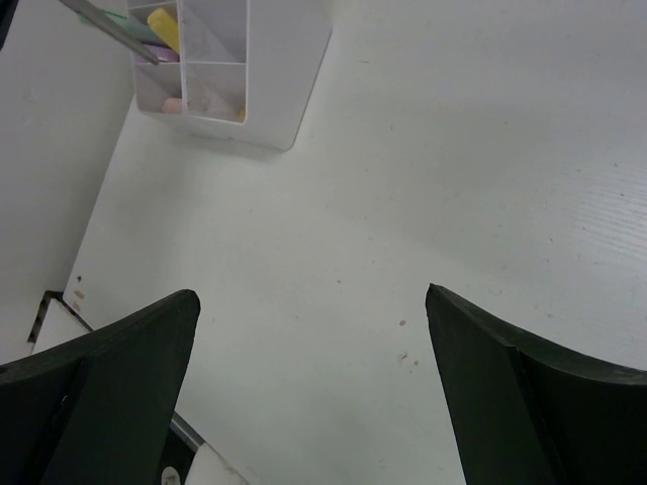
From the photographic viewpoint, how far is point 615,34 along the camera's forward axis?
27.8 cm

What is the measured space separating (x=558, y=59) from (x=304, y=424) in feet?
1.190

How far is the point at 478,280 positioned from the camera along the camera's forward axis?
29.9cm

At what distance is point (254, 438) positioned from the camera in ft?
1.261

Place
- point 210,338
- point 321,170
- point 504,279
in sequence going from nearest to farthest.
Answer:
1. point 504,279
2. point 321,170
3. point 210,338

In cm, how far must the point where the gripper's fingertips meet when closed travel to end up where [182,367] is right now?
5.0

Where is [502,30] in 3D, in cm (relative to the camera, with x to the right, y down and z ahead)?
(14.4, -17.4, 32.1)

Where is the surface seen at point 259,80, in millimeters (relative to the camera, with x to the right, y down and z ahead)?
(-59, -148, 356)

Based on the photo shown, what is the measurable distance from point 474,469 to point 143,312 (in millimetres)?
101

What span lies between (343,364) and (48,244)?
54.0 centimetres

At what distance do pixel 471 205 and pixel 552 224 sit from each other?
2.30 inches

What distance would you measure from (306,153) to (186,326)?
300 mm

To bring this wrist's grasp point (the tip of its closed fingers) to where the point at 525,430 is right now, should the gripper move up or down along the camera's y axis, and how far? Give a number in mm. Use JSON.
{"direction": "down", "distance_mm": 17}

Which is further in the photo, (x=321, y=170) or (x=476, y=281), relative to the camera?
(x=321, y=170)

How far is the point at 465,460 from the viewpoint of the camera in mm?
110

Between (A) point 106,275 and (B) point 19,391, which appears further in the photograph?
(A) point 106,275

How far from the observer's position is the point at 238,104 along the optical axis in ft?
1.477

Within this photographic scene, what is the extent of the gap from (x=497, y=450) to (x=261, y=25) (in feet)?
1.175

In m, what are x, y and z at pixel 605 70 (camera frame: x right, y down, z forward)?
(0.197, -0.123, 0.277)

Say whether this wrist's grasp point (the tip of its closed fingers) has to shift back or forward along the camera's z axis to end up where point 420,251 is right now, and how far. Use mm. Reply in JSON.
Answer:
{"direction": "forward", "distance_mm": 179}

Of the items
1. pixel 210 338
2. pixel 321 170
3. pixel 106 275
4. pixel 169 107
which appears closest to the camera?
pixel 321 170

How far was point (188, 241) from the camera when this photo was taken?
1.589ft

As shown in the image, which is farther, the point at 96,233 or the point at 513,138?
the point at 96,233

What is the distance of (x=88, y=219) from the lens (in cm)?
65.5

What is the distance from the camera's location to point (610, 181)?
265mm

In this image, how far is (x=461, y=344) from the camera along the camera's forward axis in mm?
111

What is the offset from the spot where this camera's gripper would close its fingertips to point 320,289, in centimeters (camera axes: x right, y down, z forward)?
(0.1, 2.2, 22.3)
